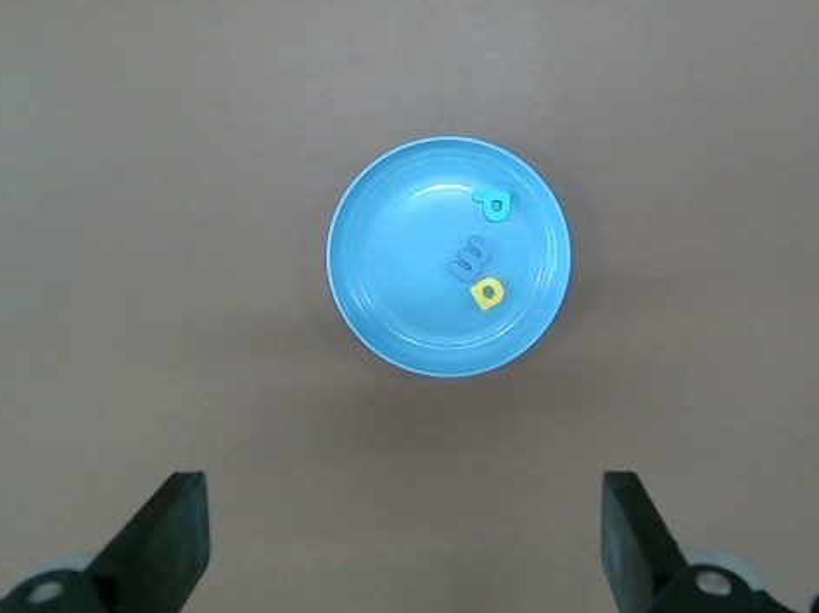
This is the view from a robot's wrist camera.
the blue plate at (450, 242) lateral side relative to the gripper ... right
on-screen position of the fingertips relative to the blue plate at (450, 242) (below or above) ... below
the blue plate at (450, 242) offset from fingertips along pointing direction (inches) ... 16
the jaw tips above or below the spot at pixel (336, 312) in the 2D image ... below
